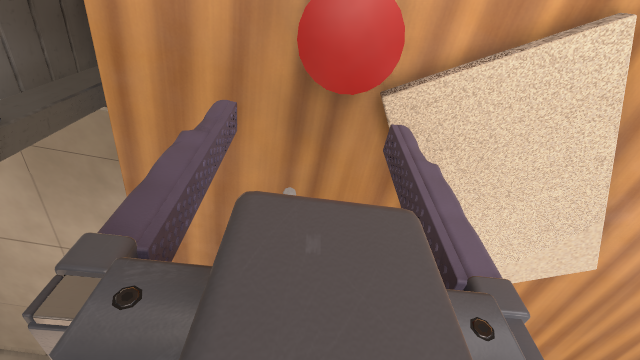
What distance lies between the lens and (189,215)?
0.345ft

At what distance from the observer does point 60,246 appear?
5.110 feet

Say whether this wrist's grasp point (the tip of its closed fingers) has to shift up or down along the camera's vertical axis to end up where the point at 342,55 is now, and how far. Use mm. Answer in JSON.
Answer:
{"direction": "up", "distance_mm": 53}

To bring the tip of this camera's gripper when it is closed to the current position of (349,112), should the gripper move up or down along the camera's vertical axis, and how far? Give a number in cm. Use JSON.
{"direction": "up", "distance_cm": 3.9}

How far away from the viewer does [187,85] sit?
0.30 metres

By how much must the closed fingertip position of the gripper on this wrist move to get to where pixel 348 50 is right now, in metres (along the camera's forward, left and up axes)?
(0.032, -0.022, 0.055)

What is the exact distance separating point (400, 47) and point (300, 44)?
0.214ft

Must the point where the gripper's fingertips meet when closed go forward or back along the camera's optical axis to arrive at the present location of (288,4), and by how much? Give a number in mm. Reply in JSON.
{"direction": "forward", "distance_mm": 94}

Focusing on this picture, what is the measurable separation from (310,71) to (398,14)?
6.5cm

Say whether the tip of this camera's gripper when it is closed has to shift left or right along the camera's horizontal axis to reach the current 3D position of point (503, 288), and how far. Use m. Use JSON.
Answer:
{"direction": "right", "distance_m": 0.052}

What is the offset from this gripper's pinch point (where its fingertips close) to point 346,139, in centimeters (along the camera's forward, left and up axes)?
(15.9, -3.2, 1.4)

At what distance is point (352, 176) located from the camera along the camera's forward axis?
350 millimetres

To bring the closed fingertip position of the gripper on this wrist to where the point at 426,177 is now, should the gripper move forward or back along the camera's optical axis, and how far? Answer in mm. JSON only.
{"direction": "back", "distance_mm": 43}

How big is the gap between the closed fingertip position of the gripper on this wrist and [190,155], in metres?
0.07

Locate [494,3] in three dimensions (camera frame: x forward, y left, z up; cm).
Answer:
(25.2, -14.3, 14.5)

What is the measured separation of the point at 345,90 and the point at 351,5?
0.172ft

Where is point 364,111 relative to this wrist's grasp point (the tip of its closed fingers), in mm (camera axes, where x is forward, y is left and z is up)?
(142, -48, 40)

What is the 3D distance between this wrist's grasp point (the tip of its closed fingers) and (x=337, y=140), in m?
0.16

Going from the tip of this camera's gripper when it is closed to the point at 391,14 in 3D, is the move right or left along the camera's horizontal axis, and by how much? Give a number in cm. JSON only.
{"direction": "right", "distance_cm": 4.7}

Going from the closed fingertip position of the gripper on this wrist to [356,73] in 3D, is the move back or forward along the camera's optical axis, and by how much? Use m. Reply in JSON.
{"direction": "forward", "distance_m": 0.040}
